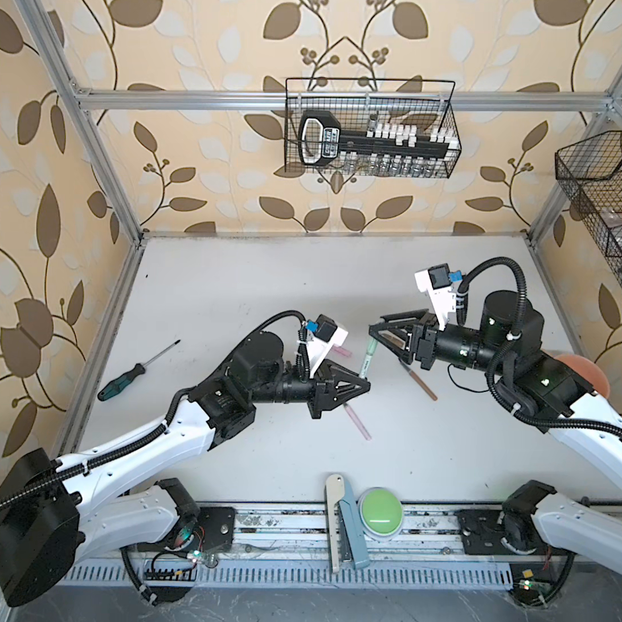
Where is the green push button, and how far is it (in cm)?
(381, 510), 75.0 cm
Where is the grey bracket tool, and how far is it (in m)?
(340, 503), 0.751 m
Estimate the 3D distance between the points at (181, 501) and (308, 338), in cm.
32.7
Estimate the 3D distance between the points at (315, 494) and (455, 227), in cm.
83.2
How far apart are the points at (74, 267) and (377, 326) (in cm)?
73.6
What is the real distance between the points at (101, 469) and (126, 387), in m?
0.512
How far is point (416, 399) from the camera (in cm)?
91.3
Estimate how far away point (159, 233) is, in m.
1.269
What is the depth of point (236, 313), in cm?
106.0
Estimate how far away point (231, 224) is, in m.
1.237
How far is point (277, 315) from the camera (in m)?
0.711
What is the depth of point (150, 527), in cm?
59.6
